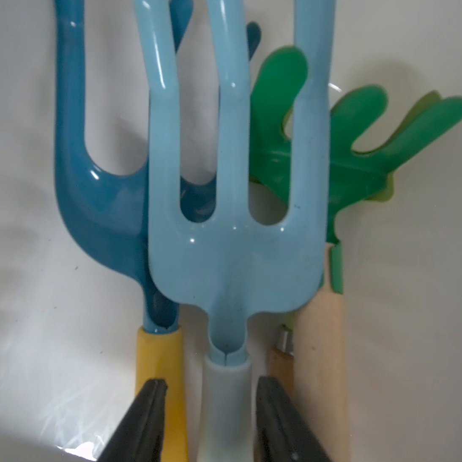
[request] right shift needed to reach the wooden handle near (x=328, y=420)? True or false?
[reply] True.
[request] Please report the distance between the lens and the wooden handle near (x=328, y=420).
[reply] ~8.3 cm.
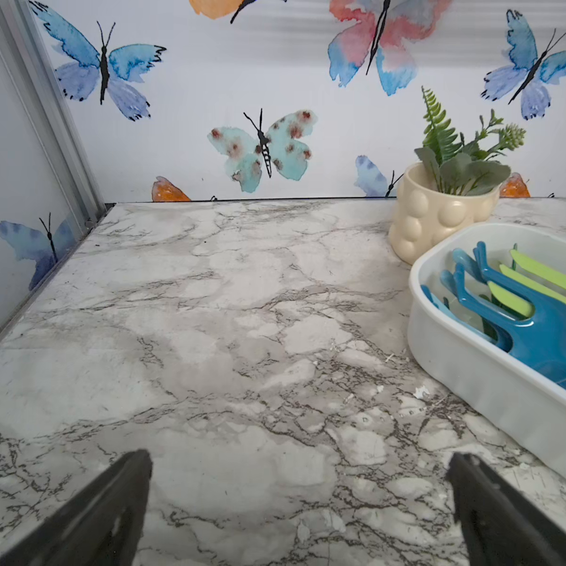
[request] right shift needed to reach the cream plant pot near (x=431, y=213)? True or false?
[reply] True.
[request] Please report the distance between the lens and the cream plant pot.
[reply] ~30.7 cm.
